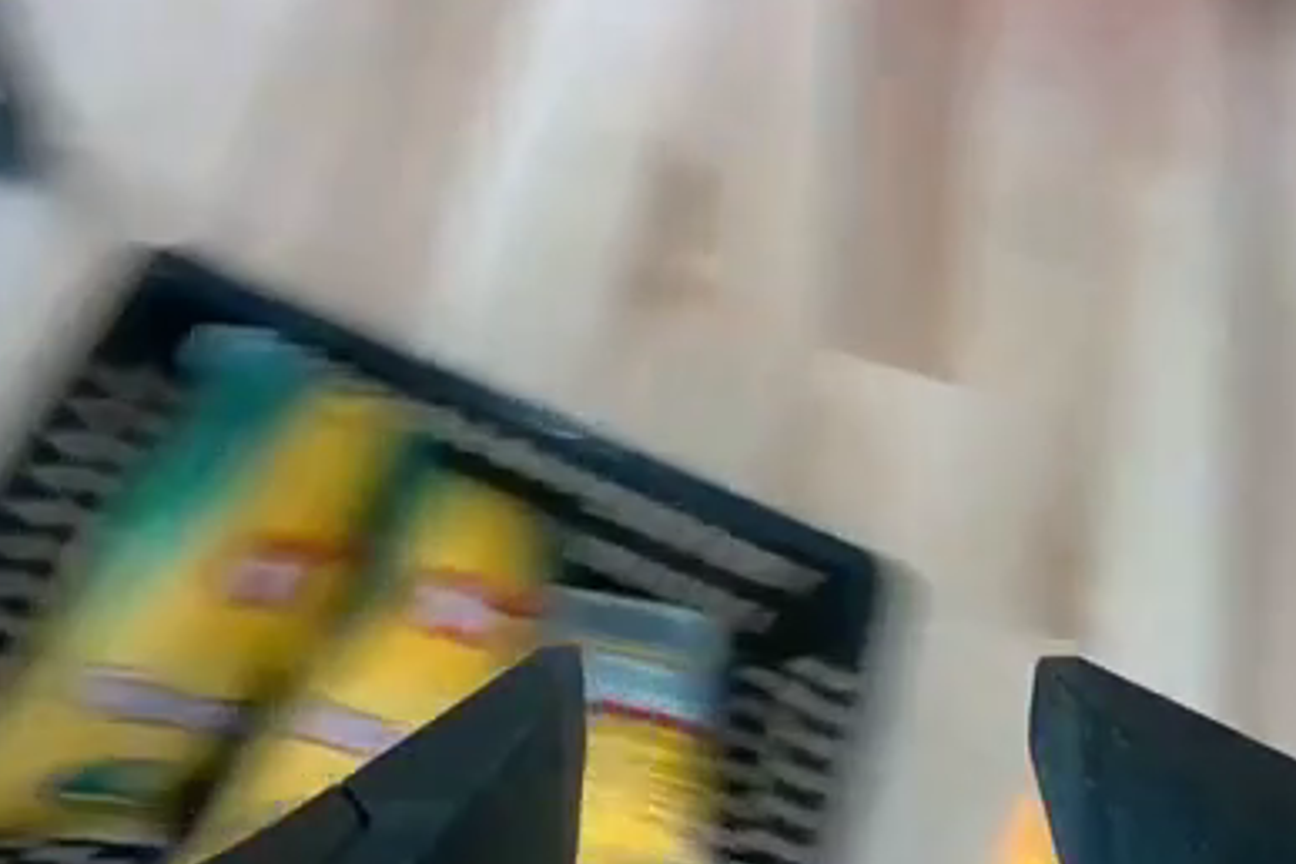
Does the yellow packet at x=209, y=591 surpass 2 cm in width? -> yes
How long is the yellow packet at x=209, y=591? Use cm. No need to be exact. Number only. -> 9
Which sits closer to the camera, the yellow packet at x=209, y=591 or the black basket, in this frame? -> yellow packet
